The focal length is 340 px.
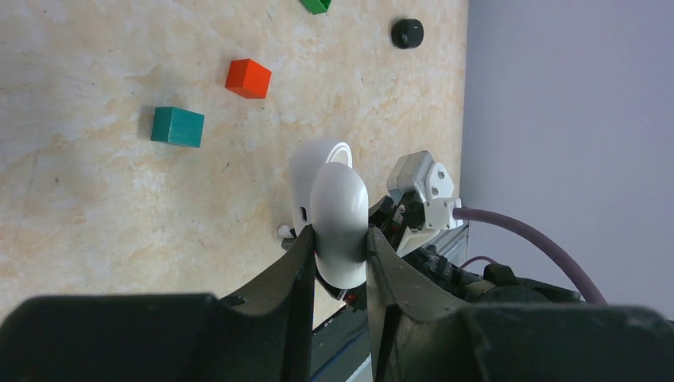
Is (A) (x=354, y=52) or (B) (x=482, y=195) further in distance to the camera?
(B) (x=482, y=195)

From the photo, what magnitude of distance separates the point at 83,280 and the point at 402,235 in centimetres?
23.0

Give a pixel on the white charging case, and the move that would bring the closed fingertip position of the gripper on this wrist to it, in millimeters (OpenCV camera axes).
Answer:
[337, 227], offset (-2, -6, -19)

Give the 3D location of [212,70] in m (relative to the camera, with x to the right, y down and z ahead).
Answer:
(-0.107, -0.099, 0.282)

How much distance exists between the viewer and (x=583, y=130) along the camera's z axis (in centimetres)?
65.0

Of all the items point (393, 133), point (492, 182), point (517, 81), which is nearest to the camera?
point (393, 133)

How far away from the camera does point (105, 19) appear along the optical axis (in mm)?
219

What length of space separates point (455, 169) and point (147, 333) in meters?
0.77

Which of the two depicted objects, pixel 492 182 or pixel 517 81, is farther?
pixel 492 182

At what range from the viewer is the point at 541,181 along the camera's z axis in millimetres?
720

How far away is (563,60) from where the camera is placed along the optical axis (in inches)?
25.23

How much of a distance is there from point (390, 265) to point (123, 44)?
239 millimetres

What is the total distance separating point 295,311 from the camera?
2.89 inches

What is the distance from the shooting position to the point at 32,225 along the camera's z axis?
0.673 ft

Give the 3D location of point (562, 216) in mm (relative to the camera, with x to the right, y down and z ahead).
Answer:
(460, 52, 713)

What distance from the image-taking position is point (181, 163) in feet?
0.89

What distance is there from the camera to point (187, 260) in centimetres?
28.9

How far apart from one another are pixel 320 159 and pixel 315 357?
38.3 cm
